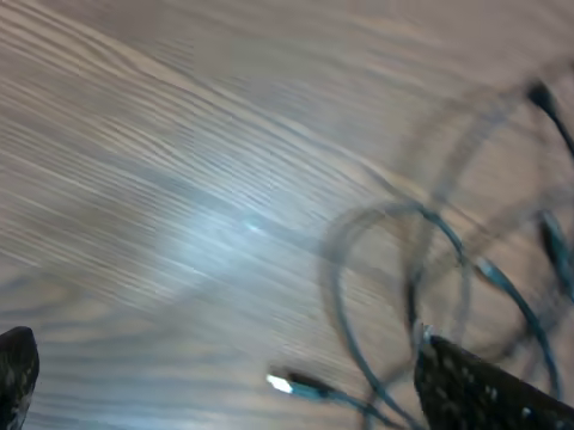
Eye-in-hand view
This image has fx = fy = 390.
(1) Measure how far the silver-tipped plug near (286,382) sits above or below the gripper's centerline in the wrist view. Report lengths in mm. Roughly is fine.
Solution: Go 146 mm down.
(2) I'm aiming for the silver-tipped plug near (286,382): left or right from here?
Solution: Right for the silver-tipped plug near (286,382).
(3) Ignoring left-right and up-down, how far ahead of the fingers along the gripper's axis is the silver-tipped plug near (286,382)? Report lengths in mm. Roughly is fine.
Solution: About 116 mm along the axis.
